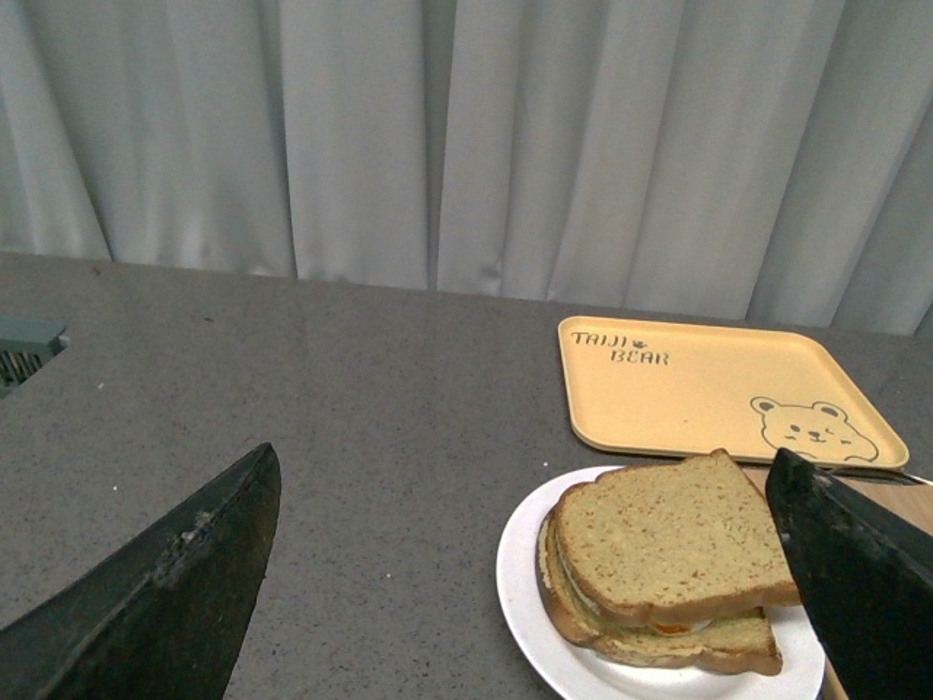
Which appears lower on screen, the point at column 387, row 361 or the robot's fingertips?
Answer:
the robot's fingertips
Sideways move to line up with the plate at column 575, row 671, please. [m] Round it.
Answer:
right: 0.05 m
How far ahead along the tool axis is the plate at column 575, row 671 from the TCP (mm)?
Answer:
about 114 mm
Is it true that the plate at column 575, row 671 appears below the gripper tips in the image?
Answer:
yes
